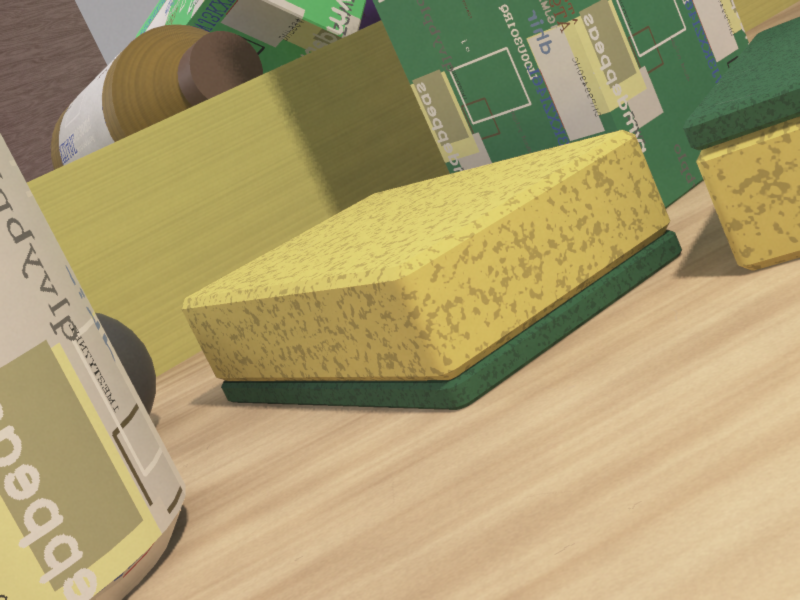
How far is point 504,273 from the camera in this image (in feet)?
0.767

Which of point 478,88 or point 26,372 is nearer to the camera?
point 26,372

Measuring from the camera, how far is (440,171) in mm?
465

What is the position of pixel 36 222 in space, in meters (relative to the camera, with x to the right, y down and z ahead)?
(-0.066, -0.014, 0.218)

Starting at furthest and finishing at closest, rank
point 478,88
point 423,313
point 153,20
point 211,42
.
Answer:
point 153,20 > point 211,42 > point 478,88 > point 423,313

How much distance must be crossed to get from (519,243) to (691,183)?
0.096 meters

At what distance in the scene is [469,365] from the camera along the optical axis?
23.0 centimetres

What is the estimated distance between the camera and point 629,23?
0.305 m

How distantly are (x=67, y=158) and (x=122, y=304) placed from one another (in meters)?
0.167

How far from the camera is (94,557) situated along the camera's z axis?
203 mm

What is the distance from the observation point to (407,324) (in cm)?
22.7

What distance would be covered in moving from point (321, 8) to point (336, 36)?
0.014 meters

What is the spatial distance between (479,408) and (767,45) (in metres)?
0.112

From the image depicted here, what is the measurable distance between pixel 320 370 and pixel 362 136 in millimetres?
198

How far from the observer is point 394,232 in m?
0.262

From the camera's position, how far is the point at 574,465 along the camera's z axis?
18.1 cm

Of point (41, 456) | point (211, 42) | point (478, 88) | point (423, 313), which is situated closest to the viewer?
point (41, 456)

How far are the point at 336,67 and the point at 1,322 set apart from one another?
262 millimetres

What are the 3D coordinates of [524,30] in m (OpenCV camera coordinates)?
(0.032, -0.068, 0.303)

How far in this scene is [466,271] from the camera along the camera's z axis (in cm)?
22.9

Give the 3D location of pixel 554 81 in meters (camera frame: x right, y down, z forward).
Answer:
(0.039, -0.056, 0.304)

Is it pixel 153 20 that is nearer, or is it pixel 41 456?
pixel 41 456
